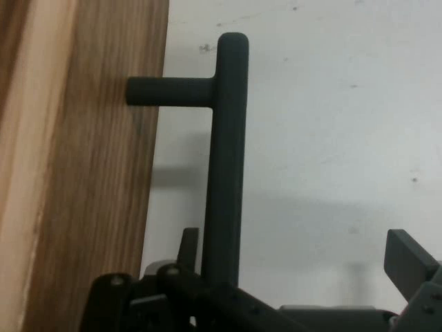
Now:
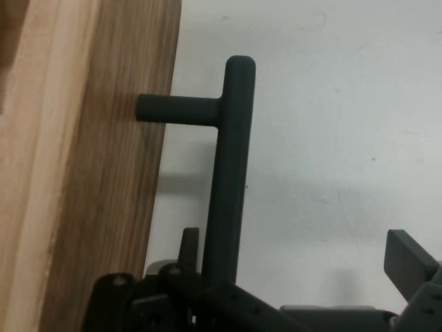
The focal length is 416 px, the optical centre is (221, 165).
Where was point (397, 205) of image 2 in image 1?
out of view
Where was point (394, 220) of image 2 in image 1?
out of view
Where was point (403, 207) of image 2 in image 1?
out of view
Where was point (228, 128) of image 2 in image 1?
moved
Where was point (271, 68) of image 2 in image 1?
[418, 44]
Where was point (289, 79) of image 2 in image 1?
out of view
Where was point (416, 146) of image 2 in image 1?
out of view
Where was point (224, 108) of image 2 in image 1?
moved
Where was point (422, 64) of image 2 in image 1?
out of view
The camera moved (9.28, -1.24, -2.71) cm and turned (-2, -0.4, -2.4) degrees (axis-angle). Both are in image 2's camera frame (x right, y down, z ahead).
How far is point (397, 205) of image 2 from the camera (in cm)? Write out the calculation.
Match in image 1: out of view, so can't triangulate
Depth ~ 24.6 cm
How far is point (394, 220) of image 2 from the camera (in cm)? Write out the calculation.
Match in image 1: out of view, so can't triangulate
Depth ~ 24.5 cm
